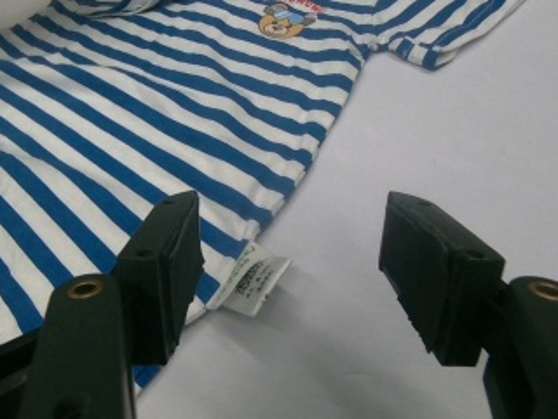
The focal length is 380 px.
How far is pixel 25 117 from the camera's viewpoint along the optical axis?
0.225m

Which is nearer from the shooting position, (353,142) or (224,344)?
(224,344)

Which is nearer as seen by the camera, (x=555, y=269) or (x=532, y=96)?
(x=555, y=269)

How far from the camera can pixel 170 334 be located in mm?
74

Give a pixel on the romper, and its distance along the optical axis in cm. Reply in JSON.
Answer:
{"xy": [108, 131], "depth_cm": 20.5}

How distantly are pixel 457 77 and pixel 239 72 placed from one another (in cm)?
12.0

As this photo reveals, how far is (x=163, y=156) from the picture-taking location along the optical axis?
0.187 meters

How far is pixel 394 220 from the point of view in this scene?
0.313 ft

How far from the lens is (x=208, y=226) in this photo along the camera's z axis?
160mm

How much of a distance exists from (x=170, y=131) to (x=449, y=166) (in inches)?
5.36

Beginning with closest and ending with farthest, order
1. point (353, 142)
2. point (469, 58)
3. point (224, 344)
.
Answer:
1. point (224, 344)
2. point (353, 142)
3. point (469, 58)

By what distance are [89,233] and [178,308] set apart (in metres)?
0.107

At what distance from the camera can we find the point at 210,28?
10.03 inches

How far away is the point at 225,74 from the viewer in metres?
0.223

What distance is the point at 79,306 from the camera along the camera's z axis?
0.202 ft

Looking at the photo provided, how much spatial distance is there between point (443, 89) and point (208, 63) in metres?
0.135

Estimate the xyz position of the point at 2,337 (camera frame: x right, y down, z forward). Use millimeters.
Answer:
(-109, 51, 143)

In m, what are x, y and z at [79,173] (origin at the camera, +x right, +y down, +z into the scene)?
(-0.101, -0.018, 0.186)
